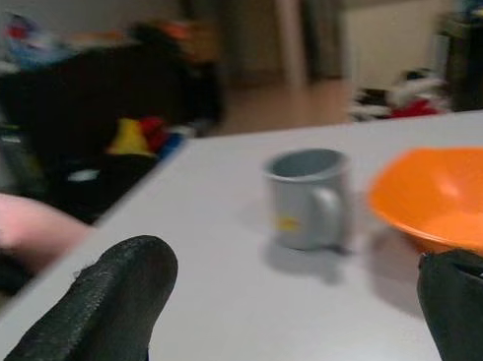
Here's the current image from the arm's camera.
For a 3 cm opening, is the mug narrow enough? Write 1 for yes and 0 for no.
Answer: 0
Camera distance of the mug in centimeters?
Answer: 36.0 cm
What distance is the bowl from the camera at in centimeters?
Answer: 39.4 cm
